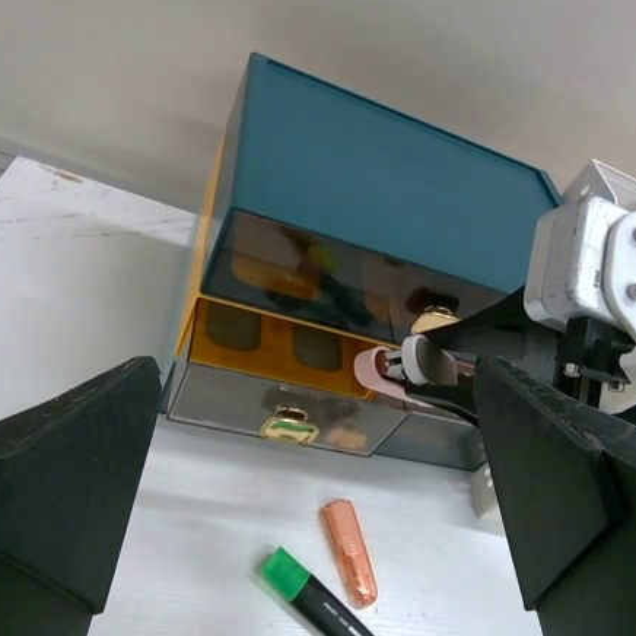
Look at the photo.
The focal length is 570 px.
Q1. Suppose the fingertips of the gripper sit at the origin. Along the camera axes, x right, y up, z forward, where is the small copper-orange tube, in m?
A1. 0.009, -0.160, 0.330

